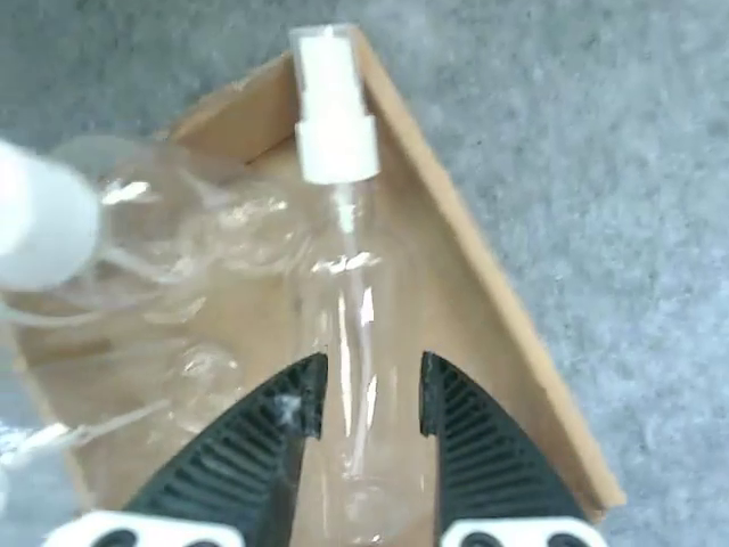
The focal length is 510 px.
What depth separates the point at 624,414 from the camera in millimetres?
174

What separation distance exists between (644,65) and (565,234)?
0.061 meters

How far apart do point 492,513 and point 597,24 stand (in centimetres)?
16.4

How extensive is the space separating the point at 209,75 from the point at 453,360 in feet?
0.475

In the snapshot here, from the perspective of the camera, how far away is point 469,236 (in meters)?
0.145

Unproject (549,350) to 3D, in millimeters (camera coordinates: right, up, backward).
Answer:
(60, -26, -179)

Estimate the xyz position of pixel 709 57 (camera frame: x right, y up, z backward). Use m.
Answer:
(0.109, 0.071, -0.168)

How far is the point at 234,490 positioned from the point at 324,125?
0.103 metres

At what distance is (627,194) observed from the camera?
17.3 centimetres

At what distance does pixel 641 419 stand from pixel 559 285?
52 mm

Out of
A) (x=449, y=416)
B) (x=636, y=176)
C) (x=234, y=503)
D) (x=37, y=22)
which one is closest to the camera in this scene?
(x=234, y=503)

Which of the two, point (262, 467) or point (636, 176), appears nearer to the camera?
point (262, 467)

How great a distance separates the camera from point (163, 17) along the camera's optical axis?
0.674 feet

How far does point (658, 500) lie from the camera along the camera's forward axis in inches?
6.79

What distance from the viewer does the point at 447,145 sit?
185 millimetres

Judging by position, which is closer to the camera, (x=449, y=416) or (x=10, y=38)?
(x=449, y=416)

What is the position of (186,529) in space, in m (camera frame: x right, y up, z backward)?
(-0.027, -0.037, -0.074)

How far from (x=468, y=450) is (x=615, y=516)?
114mm

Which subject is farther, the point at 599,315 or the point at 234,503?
the point at 599,315

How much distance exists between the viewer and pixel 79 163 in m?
0.209

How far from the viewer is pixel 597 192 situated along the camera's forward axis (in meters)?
0.175

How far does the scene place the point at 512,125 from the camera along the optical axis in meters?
0.181

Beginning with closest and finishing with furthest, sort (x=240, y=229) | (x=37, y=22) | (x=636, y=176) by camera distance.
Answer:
(x=636, y=176) → (x=240, y=229) → (x=37, y=22)
